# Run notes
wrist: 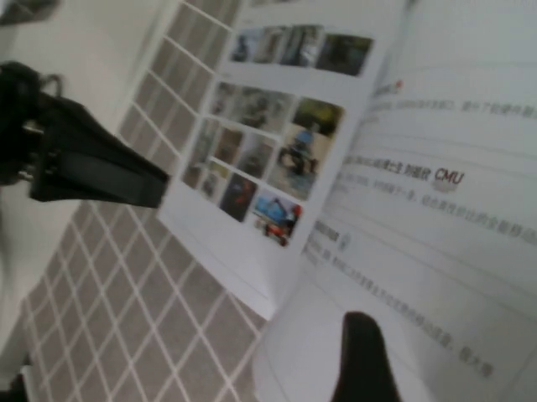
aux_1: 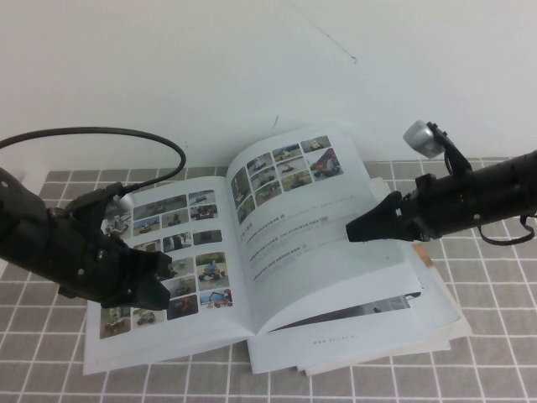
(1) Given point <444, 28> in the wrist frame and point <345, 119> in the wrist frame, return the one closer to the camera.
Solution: Point <444, 28> in the wrist frame.
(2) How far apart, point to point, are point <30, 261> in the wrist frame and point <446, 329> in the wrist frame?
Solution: Approximately 595 millimetres.
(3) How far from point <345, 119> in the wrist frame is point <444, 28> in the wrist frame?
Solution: Approximately 72 millimetres.
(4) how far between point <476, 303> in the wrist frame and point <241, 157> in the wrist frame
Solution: Approximately 218 millimetres.
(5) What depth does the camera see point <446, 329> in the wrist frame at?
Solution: Approximately 182 millimetres.
